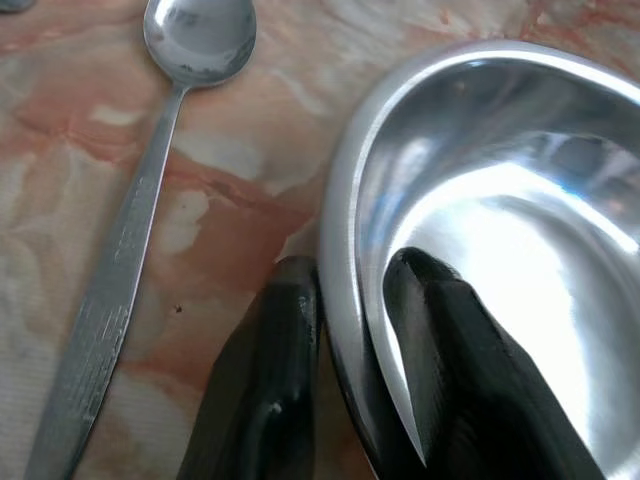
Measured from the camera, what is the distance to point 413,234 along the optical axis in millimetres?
132

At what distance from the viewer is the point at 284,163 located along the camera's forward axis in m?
0.146

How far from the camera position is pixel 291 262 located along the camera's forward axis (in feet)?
0.275

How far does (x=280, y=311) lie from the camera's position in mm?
67

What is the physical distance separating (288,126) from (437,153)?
0.184 ft

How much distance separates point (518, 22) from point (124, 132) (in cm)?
25.4

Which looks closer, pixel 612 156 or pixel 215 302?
pixel 215 302

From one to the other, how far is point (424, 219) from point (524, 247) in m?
0.043

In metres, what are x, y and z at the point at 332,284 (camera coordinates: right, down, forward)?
(0.001, 0.008, 0.083)

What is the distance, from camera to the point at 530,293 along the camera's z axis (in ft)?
0.472

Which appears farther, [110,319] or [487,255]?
[487,255]

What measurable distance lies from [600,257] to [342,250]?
0.440 feet

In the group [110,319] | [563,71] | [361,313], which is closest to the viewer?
[361,313]

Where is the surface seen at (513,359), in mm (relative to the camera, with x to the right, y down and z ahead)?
(29, 18, 63)

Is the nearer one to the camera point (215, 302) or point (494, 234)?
point (215, 302)

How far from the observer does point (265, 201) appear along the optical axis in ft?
0.447

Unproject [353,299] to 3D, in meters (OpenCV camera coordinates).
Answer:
(0.006, 0.011, 0.082)

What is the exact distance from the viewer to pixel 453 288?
0.243 ft

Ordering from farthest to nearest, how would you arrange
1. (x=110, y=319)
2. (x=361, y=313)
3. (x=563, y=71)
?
1. (x=563, y=71)
2. (x=110, y=319)
3. (x=361, y=313)

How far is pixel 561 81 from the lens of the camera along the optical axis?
5.23 inches

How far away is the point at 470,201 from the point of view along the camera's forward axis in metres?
0.148

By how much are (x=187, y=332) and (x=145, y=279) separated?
19 millimetres

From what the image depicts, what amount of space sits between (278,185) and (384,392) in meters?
0.086
